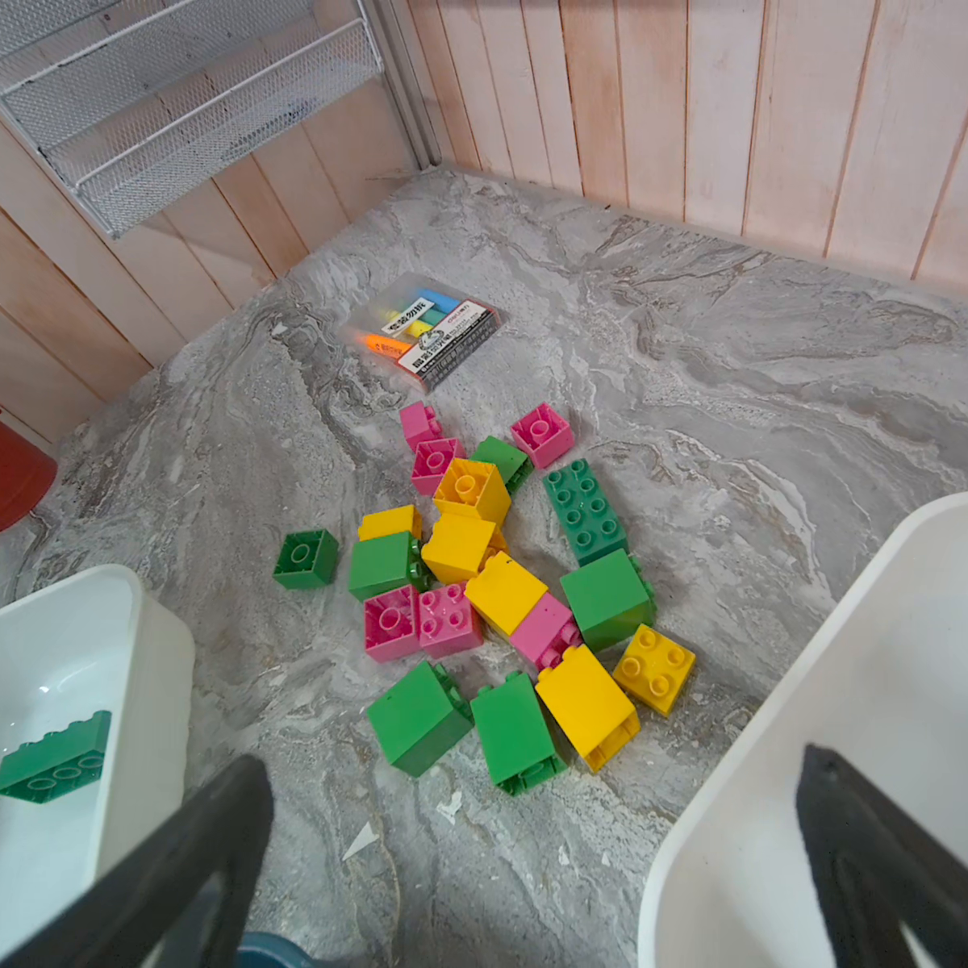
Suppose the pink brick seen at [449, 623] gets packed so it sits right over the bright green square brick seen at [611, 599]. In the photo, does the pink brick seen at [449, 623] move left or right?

right

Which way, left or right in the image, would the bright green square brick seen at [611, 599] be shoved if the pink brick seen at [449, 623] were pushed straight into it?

right

